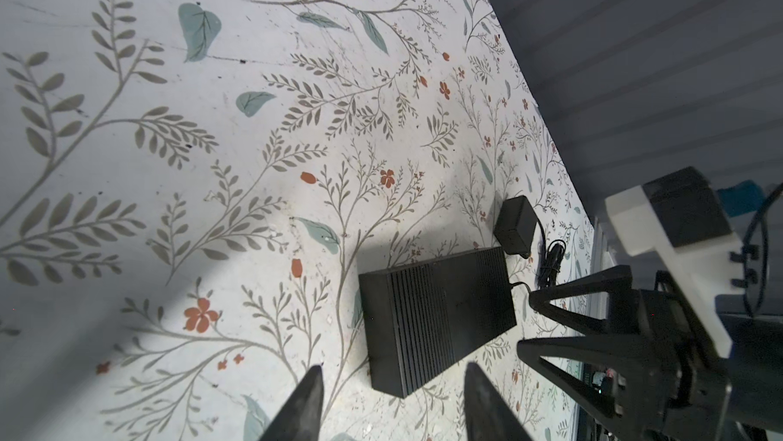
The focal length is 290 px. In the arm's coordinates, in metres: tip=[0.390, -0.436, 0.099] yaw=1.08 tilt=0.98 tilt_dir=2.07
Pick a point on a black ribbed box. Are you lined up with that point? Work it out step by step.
Black ribbed box: pixel (437, 306)
Spot straight below the gripper: (293, 355)
Error right in the picture ≈ 0.085 m
Error up in the picture ≈ 0.023 m
Picture right, in the arm's axes = (cos(yaw), sin(yaw)) = (cos(1.08), sin(1.08)) = (0.471, 0.882)
Picture up, in the arm's axes = (-sin(yaw), cos(yaw)) = (-0.882, 0.471)
Move = error right × picture right + error up × picture up = 0.085 × (0.471, 0.882) + 0.023 × (-0.882, 0.471) = (0.020, 0.086) m
New position = tip + move = (0.390, -0.436) + (0.020, 0.086) = (0.410, -0.350) m
Distance to move = √(0.020² + 0.086²) = 0.088 m
Lined up (within 0.02 m)? 0.088 ≥ 0.02, so no
